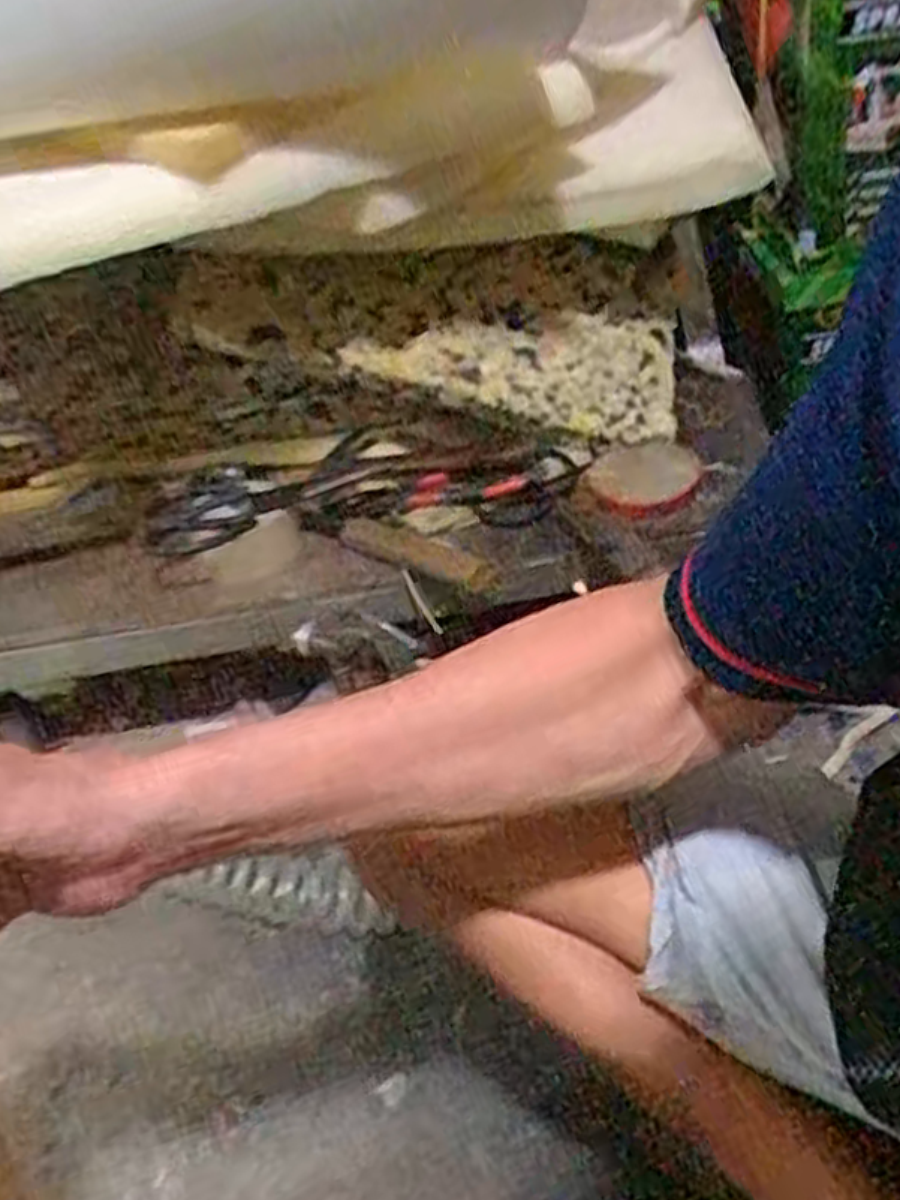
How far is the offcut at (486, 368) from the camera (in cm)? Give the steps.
Edge pixels: (337, 351), (675, 391)
Real span ≈ 32.6 cm
Span in pixels = √((675 − 337)² + (391 − 351)²) = 340 px
Focal length ≈ 1050 px
Distance = focal length × real span ÷ span in pixels = 1050 × 32.6 ÷ 340 = 100.7 cm
